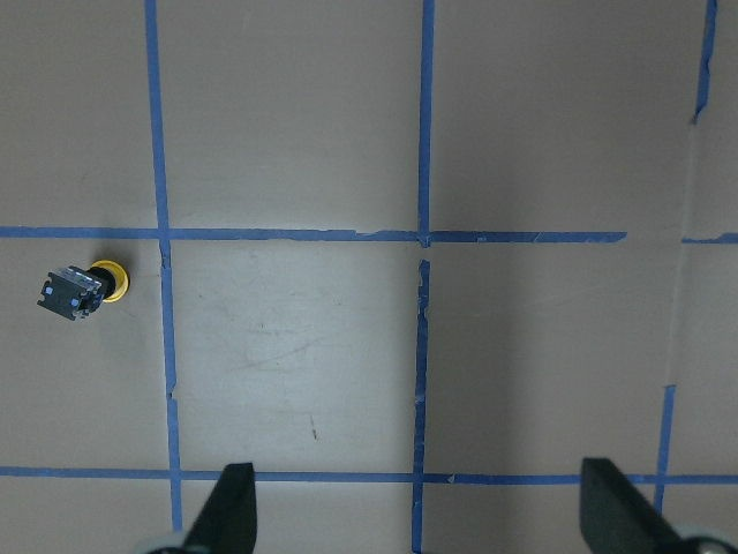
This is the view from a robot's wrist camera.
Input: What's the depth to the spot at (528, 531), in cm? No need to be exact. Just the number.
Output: 55
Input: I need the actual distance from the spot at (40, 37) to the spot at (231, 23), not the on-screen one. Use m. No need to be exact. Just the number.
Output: 0.17
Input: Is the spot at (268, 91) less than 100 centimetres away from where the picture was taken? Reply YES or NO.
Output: YES
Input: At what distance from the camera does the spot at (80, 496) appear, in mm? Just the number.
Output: 550
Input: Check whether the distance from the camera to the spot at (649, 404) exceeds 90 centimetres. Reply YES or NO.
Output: NO
